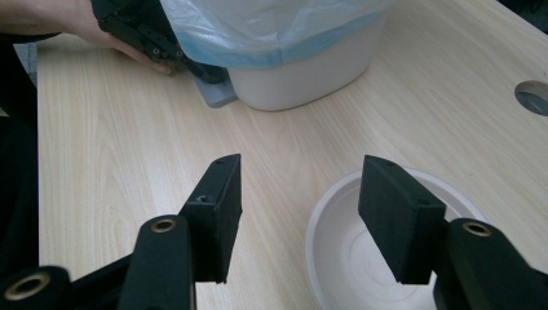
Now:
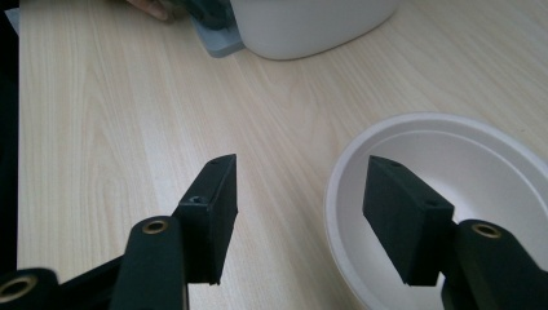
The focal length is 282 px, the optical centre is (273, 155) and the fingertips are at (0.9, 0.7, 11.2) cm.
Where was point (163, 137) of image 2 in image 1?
[167, 180]
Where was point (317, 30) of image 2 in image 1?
[300, 88]
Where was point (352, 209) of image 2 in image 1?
[327, 244]
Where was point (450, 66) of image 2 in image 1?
[413, 117]
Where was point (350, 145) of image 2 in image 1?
[331, 188]
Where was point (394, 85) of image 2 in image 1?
[366, 134]
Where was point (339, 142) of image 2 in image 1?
[320, 186]
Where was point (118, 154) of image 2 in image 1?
[128, 196]
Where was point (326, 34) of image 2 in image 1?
[308, 91]
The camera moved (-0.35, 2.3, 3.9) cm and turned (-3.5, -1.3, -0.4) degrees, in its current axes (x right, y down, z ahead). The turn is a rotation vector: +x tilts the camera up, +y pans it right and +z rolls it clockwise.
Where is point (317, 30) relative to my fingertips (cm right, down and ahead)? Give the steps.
Same point in image 1: (300, 88)
Lens distortion: small
With the camera's turn undone = (300, 88) rotated by (3.5, 1.3, 0.4) degrees = (308, 70)
Shift in y = 70 - 30 = 40 px
Pixels from centre = 70 - 155 = -85 px
Depth = (focal length * move down - pixels from centre * move ahead) / shift = (282 * 2.3 - (-85) * 3.9) / 40 = (648.6 - (-331.5)) / 40 = 980.1 / 40 = 24.5 cm
Right of the camera = (x - centre x) * depth / focal length = (317 - 273) * 24.5 / 282 = 3.8 cm
Down from the camera = (y - centre y) * depth / focal length = (30 - 155) * 24.5 / 282 = -10.9 cm
From the fingertips = (right, down, depth) - fingertips = (3.8, -10.9, 24.5) - (0.9, 0.7, 11.2) = (2.9, -11.6, 13.3) cm
Is that point where the fingertips would close? no
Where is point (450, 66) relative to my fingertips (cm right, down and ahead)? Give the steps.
Same point in image 1: (413, 117)
Lens distortion: small
With the camera's turn undone = (413, 117) rotated by (3.5, 1.3, 0.4) degrees = (423, 100)
Shift in y = 100 - 66 = 34 px
Pixels from centre = 100 - 155 = -55 px
Depth = (focal length * move down - pixels from centre * move ahead) / shift = (282 * 2.3 - (-55) * 3.9) / 34 = (648.6 - (-214.5)) / 34 = 863.1 / 34 = 25.4 cm
Right of the camera: about 16.1 cm
Down from the camera: about -8.1 cm
From the fingertips = (right, down, depth) - fingertips = (16.1, -8.1, 25.4) - (0.9, 0.7, 11.2) = (15.2, -8.8, 14.2) cm
Is that point where the fingertips would close? no
